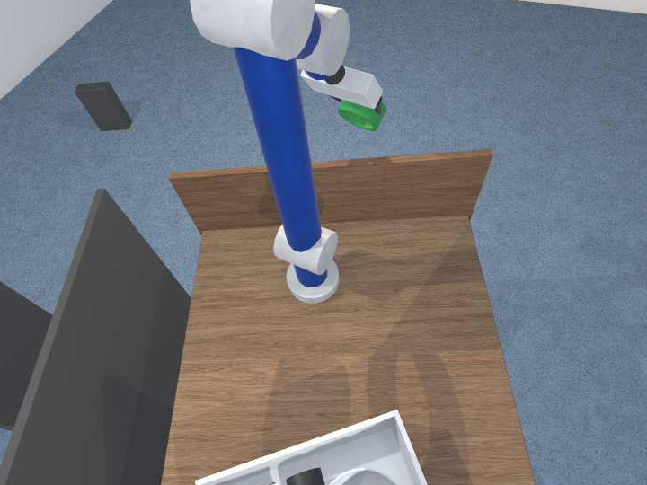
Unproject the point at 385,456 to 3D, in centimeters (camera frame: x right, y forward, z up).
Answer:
(12.2, 84.8, -42.4)

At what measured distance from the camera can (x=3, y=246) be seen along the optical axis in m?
2.201

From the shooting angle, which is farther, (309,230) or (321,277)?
(321,277)

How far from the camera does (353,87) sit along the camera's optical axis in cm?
78.7

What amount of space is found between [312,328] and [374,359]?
160mm

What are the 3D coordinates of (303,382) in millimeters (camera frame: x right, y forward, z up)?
(-45, 941, -309)

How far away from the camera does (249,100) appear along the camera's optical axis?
58.2 centimetres

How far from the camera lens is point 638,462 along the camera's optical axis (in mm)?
1476

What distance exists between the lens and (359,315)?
101.5 centimetres

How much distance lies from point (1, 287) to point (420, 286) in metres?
1.509

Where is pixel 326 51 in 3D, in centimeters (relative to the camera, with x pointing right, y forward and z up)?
(0.5, 65.7, 29.4)

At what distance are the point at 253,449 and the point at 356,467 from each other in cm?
21.1

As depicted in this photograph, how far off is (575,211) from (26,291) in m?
2.658

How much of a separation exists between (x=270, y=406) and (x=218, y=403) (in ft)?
0.376

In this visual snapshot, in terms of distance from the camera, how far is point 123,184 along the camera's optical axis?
7.780 feet

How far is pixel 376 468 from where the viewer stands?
0.838m

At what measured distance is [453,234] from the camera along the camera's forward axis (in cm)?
111.6

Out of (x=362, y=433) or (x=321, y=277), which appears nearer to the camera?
(x=362, y=433)

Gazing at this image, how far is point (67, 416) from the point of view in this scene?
2.861 ft

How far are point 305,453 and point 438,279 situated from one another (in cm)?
50.1
